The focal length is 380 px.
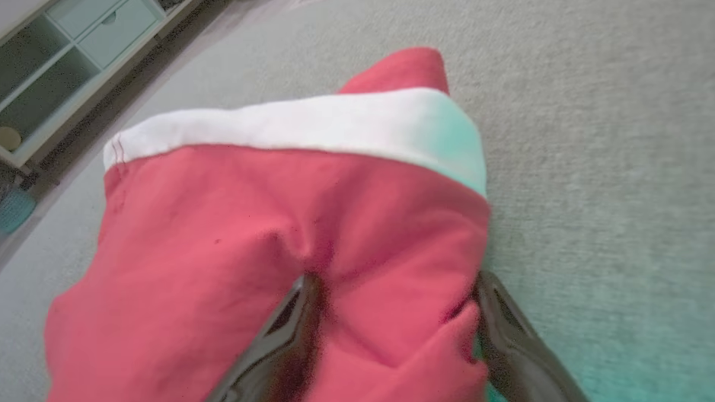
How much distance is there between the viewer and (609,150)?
10.9 centimetres

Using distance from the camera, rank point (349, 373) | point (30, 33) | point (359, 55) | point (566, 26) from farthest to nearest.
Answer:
point (30, 33)
point (359, 55)
point (566, 26)
point (349, 373)

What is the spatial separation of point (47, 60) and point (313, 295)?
6.776ft

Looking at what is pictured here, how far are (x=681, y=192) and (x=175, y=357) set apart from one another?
0.131 meters

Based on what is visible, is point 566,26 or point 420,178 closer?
point 420,178

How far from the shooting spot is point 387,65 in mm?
115

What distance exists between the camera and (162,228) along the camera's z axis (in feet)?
0.371

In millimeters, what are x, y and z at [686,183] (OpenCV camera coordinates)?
(88, -5, 92)

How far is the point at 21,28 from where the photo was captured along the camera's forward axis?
1555 millimetres

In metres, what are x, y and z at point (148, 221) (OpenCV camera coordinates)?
(-0.061, 0.006, 0.116)

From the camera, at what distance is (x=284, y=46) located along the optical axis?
1.031 ft

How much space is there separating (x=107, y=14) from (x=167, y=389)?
7.036ft

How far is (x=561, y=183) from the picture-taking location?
11.1 cm

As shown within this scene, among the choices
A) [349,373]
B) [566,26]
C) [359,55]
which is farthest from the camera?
[359,55]

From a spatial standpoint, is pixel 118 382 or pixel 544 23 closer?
pixel 118 382

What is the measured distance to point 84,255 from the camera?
0.253 metres

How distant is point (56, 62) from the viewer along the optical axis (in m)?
1.640

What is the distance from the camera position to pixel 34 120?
63.37 inches

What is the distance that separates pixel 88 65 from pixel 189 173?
203.0 centimetres

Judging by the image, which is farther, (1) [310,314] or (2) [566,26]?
(2) [566,26]

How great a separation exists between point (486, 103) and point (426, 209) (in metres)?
0.080

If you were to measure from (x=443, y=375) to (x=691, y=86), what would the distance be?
11.8 cm

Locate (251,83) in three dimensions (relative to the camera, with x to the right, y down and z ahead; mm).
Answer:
(-78, -88, 291)
